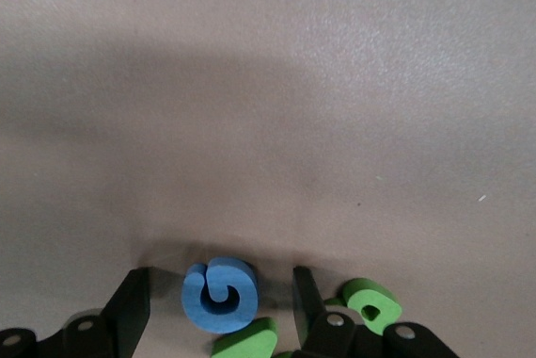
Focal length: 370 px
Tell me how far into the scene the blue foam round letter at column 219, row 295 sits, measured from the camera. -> The blue foam round letter at column 219, row 295 sits about 0.147 m away.
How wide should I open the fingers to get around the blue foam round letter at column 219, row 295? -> I'd put it at 0.030 m.
